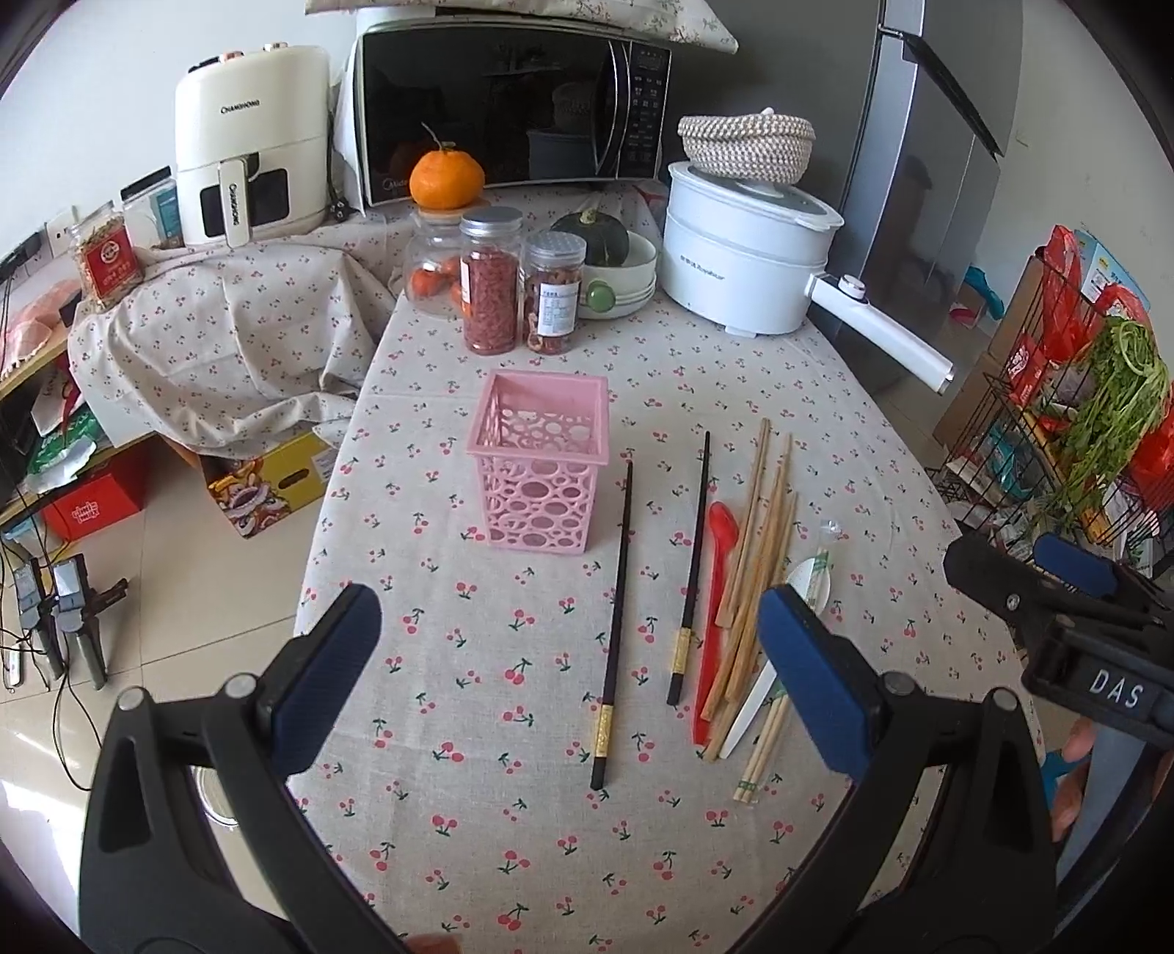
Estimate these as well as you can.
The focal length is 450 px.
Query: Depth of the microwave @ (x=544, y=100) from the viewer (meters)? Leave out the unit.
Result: 0.461
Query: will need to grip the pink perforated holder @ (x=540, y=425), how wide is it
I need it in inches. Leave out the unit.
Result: 2.7
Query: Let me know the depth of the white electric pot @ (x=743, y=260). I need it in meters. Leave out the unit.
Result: 0.446
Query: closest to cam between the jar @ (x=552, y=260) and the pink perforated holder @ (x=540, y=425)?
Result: pink perforated holder
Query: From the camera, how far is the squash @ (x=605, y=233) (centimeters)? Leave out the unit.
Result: 47.0
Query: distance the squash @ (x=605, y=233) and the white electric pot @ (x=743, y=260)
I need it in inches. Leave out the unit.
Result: 6.3
